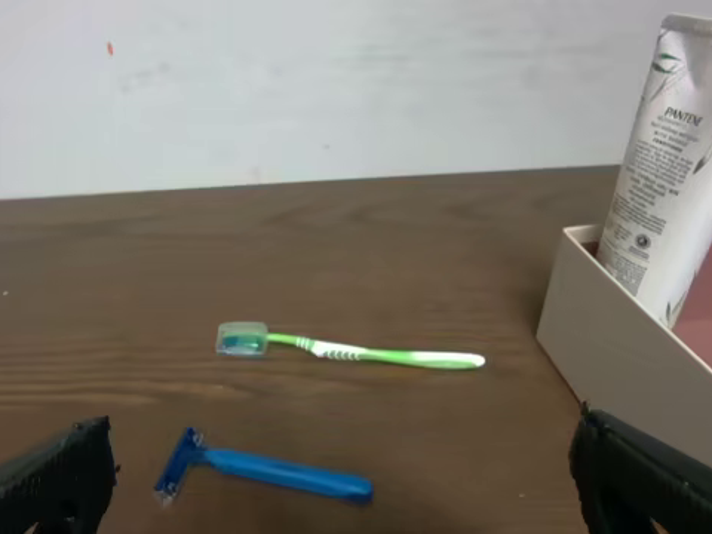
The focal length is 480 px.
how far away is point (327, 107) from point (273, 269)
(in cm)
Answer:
approx. 22.2 cm
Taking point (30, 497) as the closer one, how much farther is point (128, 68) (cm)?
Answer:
approx. 43.7 cm
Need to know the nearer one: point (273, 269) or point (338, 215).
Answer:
point (273, 269)
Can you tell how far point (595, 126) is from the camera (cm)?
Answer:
approx. 60.3 cm
